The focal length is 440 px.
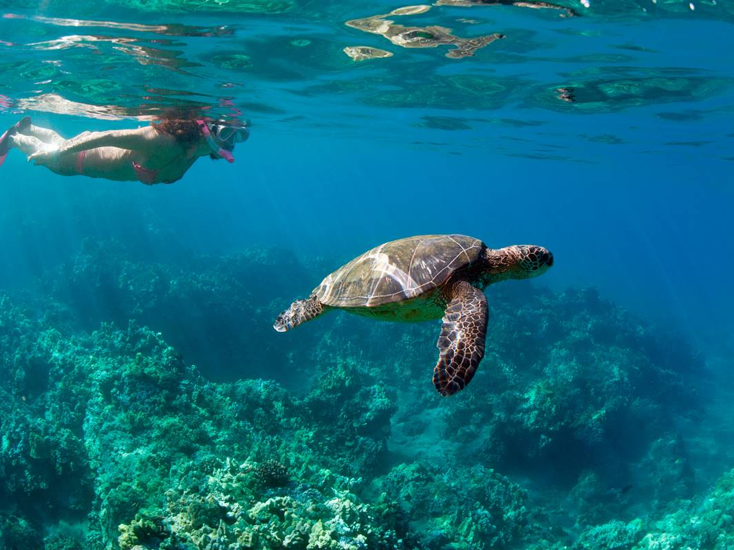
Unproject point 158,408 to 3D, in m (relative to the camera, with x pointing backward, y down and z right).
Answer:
(-8.52, 2.64, -4.11)

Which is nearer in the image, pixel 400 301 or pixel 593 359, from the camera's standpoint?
pixel 400 301

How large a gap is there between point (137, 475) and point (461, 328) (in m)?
5.78

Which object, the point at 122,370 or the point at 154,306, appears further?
the point at 154,306

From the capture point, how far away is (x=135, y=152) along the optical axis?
28.4 ft

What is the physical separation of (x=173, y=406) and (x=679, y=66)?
1630 cm

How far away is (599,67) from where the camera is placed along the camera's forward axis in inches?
543

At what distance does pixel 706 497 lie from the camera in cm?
1172

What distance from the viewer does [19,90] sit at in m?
17.5

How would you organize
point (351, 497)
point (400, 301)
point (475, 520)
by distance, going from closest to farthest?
point (400, 301), point (351, 497), point (475, 520)

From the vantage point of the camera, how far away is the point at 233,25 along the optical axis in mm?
10991

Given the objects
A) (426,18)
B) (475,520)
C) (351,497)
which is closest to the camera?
(351,497)

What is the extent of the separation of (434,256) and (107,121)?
1098 inches

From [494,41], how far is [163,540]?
43.2 feet

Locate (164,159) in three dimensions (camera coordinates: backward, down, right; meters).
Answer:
(-8.99, -2.39, -4.20)

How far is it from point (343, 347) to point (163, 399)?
991cm

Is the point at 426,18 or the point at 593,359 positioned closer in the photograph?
the point at 426,18

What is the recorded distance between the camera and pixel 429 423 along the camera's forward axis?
46.9 ft

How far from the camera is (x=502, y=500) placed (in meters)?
9.65

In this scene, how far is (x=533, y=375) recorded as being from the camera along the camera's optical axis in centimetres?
1710

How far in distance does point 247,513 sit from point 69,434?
6.92 m

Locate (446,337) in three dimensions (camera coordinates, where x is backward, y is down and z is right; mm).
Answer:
(-4619, 665, 840)

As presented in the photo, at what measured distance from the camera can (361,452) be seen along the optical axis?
1075 centimetres
